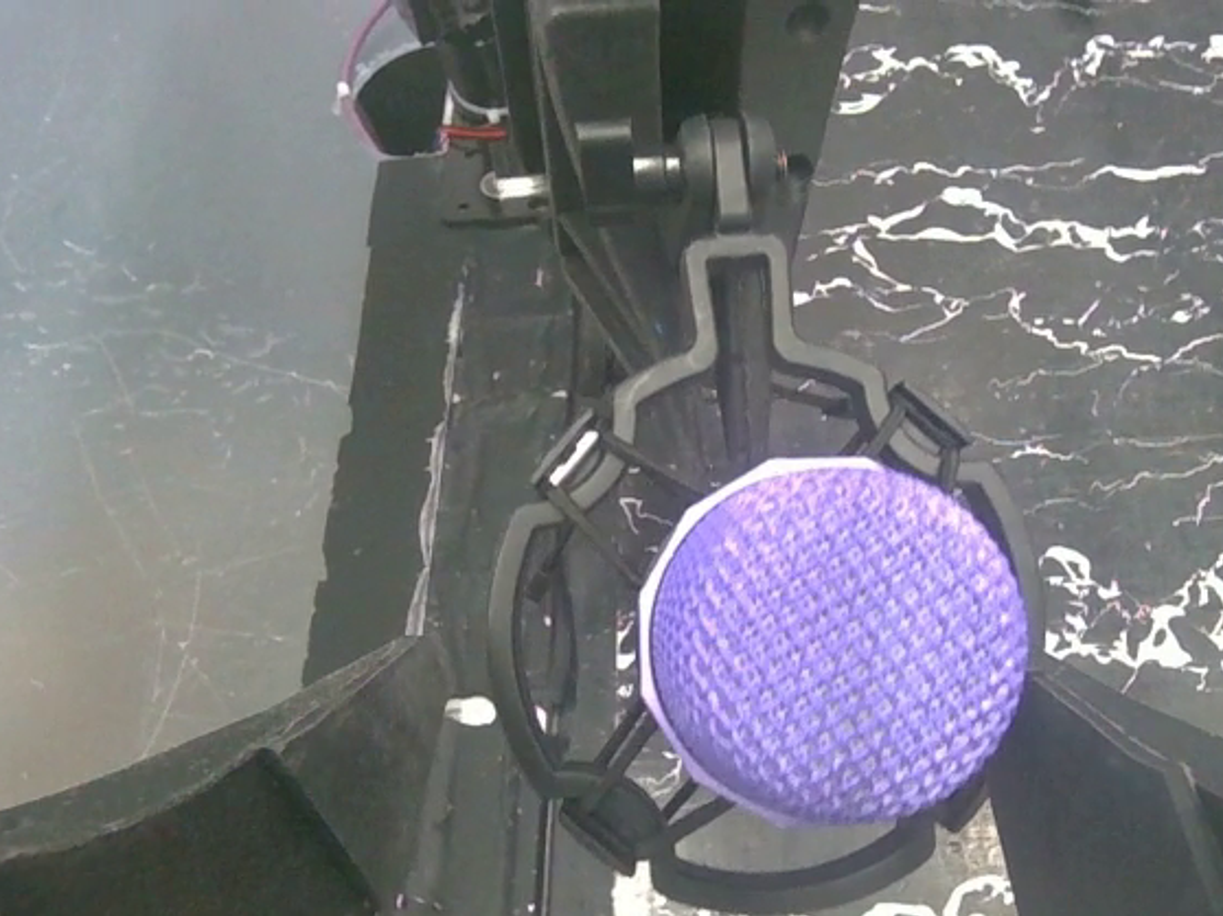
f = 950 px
The physical width of the purple microphone comes out to 4.4 cm.
The distance from the purple microphone at x=829, y=597 to the black round-based microphone stand at x=630, y=827 is 7.5 cm.
Looking at the purple microphone and the black round-based microphone stand, the camera sits closer to the purple microphone.
